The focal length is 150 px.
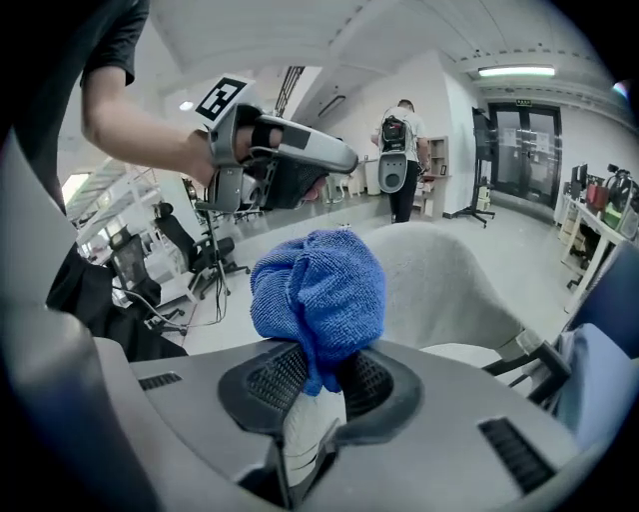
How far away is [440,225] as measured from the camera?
1.988 meters

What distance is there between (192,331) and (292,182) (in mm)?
1792

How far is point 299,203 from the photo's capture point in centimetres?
18.3

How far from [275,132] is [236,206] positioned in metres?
0.085

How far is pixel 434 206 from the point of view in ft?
6.708

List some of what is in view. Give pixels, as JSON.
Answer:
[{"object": "cloth", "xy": [319, 286]}, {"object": "chair", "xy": [449, 275]}]

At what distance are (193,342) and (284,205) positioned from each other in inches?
65.17

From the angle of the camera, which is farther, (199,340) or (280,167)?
(199,340)

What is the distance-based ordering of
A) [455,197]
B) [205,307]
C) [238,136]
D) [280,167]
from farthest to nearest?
[455,197] → [205,307] → [280,167] → [238,136]

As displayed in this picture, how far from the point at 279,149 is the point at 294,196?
0.060 meters

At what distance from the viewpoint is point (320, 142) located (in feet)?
0.391

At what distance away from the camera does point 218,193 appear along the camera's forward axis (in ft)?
0.455

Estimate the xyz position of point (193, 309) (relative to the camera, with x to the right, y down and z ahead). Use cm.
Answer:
(-150.1, 59.6, 139.7)

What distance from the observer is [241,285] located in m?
1.659

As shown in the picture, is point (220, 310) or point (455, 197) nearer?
point (220, 310)

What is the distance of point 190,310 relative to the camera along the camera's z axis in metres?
1.390

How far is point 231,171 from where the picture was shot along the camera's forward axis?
130 millimetres

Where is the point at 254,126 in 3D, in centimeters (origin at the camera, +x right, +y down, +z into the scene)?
(-6.7, -13.0, 11.4)
